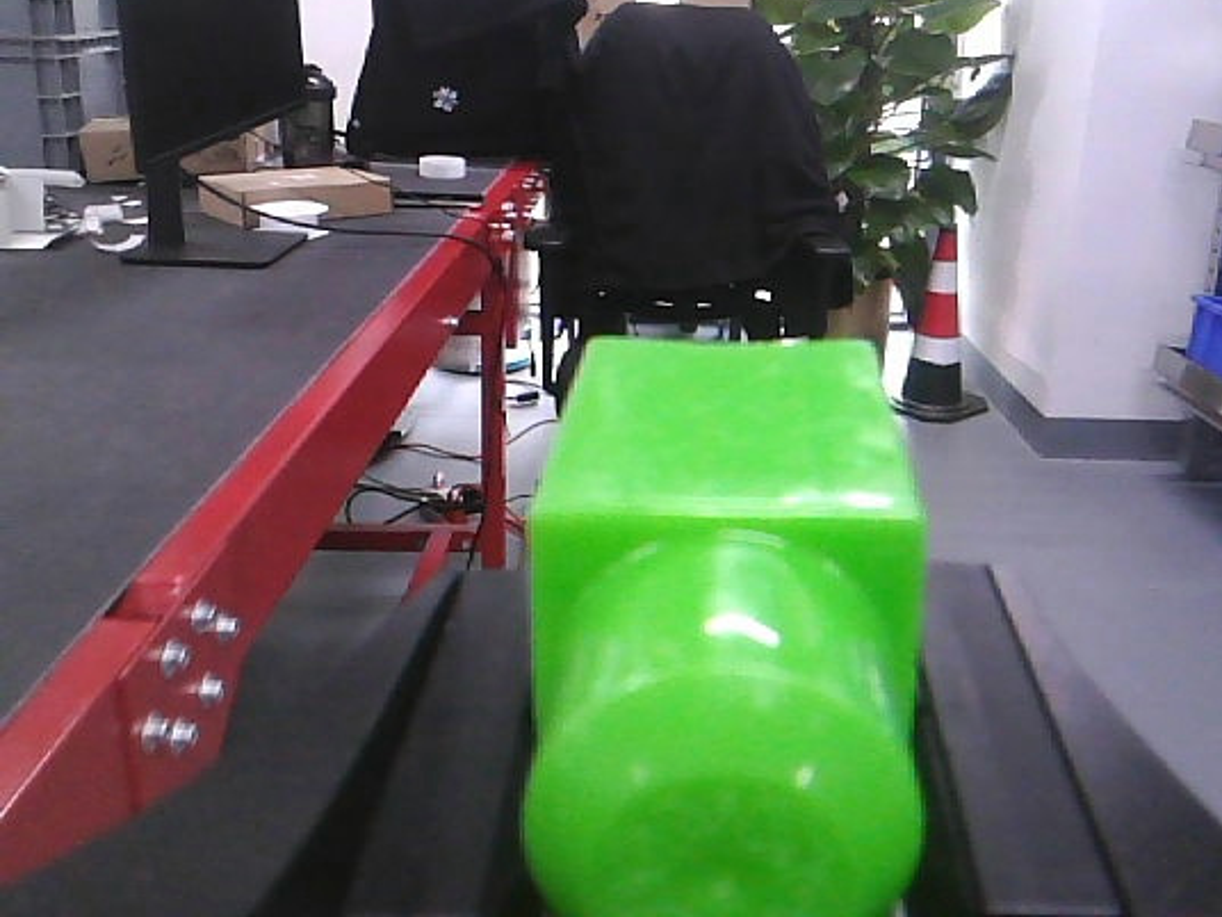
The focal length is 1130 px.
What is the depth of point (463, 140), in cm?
233.0
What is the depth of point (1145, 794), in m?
0.081
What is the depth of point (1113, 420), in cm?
287.0
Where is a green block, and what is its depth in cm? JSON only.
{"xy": [730, 464], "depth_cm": 9.3}
